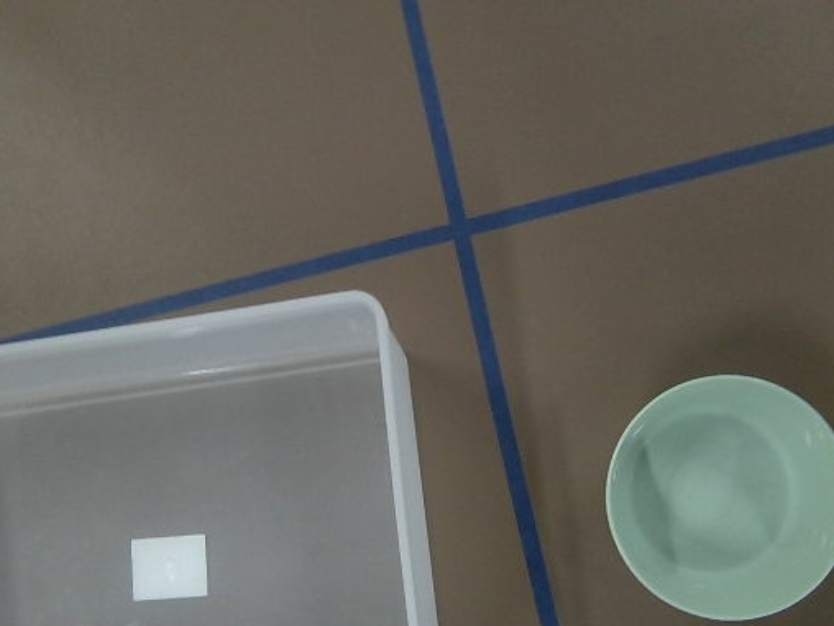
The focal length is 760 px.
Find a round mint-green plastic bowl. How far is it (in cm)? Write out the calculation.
Location: (728, 485)
Edges: (643, 583), (815, 411)
Span in the image = √((815 − 643)² + (583 − 411)²) = 243 px
True span ≈ 12.1 cm
Depth = focal length × true span / span in the image = 760 × 12.1 / 243 = 37.8 cm
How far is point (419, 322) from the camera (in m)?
0.44
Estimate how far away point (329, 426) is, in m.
0.44
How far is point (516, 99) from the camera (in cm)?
44.4
